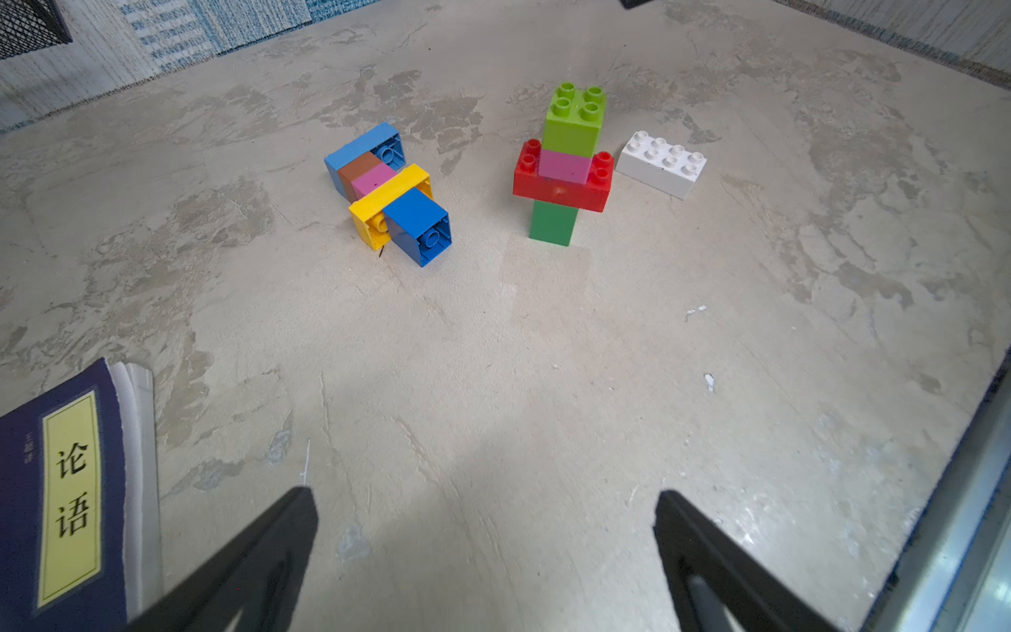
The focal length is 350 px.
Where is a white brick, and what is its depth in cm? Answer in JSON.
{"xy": [654, 161], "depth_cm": 29.5}
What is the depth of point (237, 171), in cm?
32.1
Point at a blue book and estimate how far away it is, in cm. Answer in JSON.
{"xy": [79, 475], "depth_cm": 18.4}
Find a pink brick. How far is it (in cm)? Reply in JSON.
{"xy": [559, 165], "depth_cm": 21.3}
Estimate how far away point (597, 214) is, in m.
0.285
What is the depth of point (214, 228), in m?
0.288
